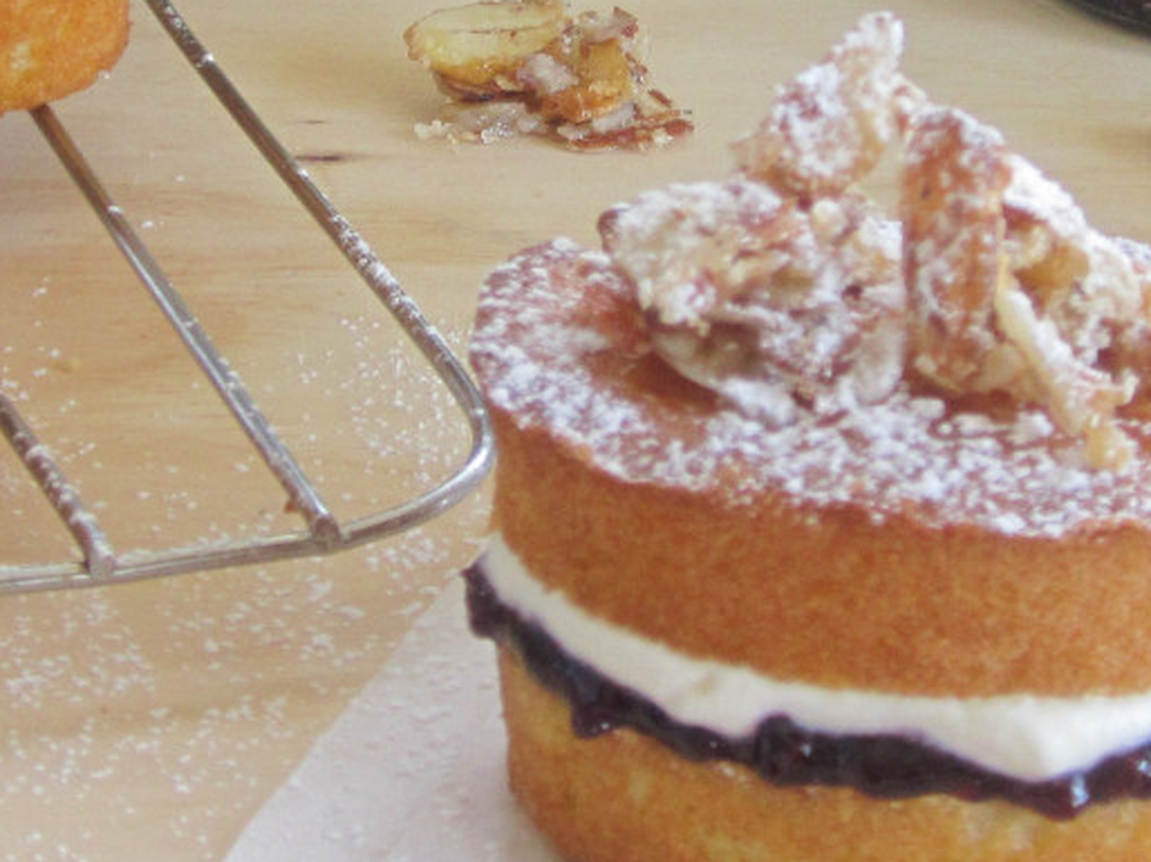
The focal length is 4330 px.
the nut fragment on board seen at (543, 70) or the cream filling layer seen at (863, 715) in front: cream filling layer
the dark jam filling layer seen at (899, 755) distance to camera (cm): 38.5
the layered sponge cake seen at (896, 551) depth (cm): 37.6
